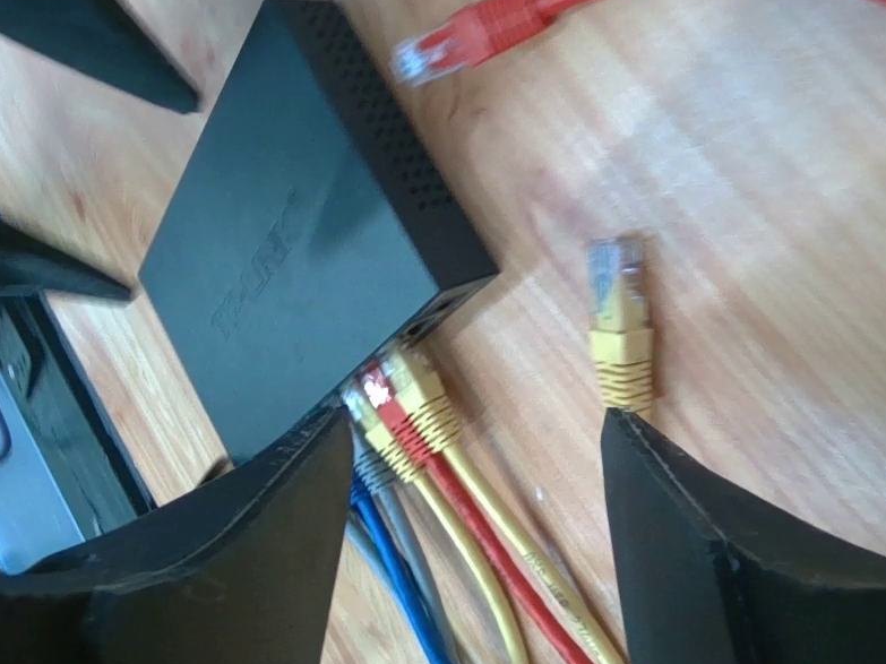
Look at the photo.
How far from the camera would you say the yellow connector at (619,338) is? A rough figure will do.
174 mm
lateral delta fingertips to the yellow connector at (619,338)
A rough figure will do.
34 mm to the right
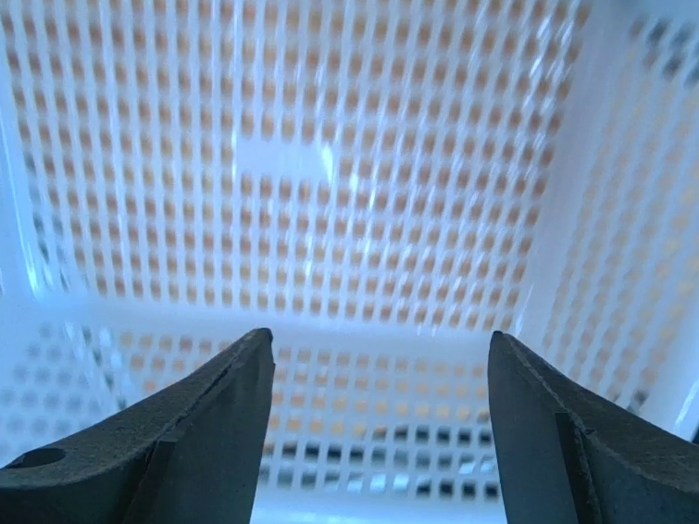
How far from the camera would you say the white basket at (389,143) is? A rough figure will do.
287 mm
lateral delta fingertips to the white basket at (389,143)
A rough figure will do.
2 mm to the right
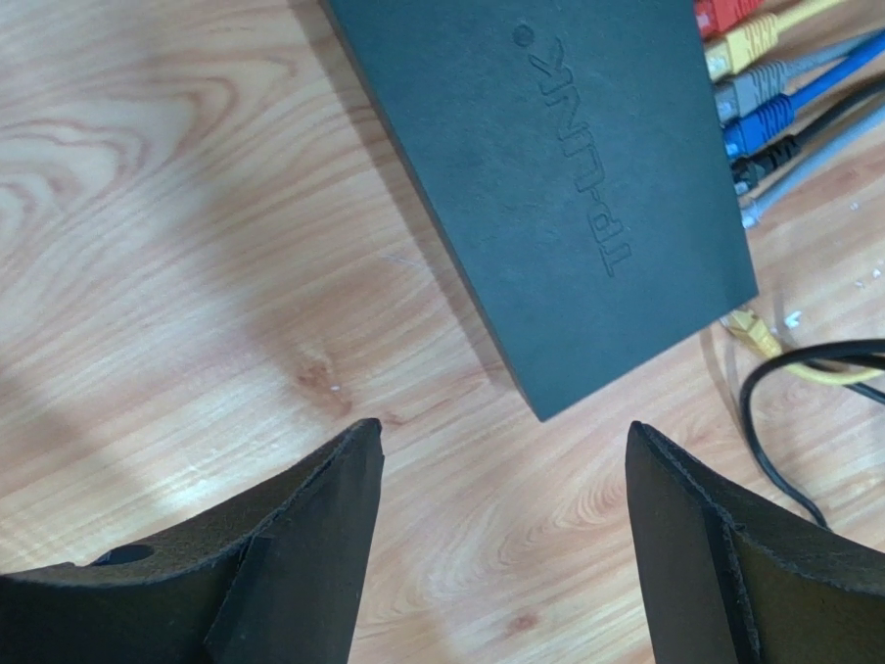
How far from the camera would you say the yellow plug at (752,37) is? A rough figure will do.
213 mm
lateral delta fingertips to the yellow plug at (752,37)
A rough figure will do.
83 mm to the right
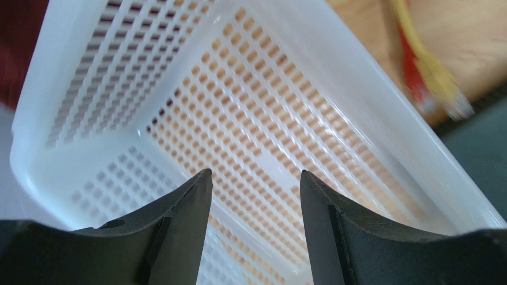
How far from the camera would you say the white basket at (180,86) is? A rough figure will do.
251 mm
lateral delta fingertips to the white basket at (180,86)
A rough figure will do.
75 mm to the left
